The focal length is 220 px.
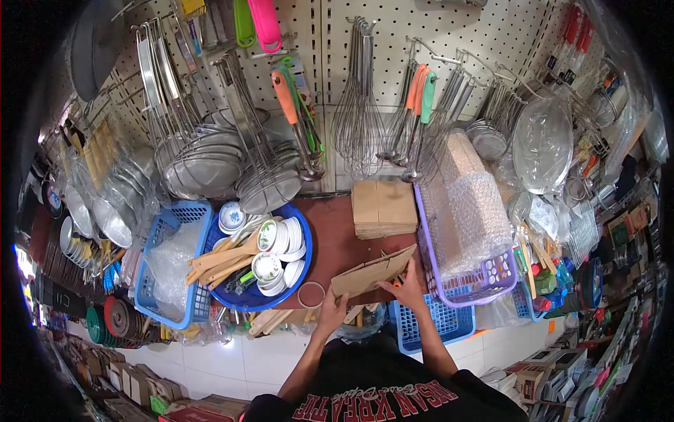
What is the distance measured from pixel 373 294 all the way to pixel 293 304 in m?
0.254

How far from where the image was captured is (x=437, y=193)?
567 millimetres

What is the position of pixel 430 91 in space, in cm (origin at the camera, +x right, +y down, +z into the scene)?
(14.3, -20.5, 30.4)

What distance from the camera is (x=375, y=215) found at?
0.675 meters

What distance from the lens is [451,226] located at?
1.609 ft

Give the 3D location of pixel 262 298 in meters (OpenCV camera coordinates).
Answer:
(-0.235, 0.243, 0.545)

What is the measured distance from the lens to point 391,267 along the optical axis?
1.570 feet

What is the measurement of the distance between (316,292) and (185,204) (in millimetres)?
541

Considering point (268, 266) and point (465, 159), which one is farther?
point (268, 266)

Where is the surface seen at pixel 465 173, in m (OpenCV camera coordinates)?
(0.270, -0.088, 0.429)

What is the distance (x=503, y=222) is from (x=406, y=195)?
14.83 inches

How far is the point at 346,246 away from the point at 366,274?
0.842ft

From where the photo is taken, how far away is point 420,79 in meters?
0.317

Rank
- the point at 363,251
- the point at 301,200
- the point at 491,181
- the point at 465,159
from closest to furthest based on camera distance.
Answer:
the point at 491,181 < the point at 465,159 < the point at 363,251 < the point at 301,200

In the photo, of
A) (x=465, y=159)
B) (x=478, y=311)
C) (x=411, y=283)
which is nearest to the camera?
(x=465, y=159)

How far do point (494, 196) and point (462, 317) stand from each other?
82.4 cm

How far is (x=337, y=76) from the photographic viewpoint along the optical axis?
395 millimetres

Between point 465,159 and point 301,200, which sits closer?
point 465,159

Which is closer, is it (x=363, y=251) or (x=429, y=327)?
(x=429, y=327)

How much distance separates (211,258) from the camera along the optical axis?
0.487 metres

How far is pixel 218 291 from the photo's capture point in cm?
49.7

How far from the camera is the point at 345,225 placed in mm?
759

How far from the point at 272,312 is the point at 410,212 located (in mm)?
735
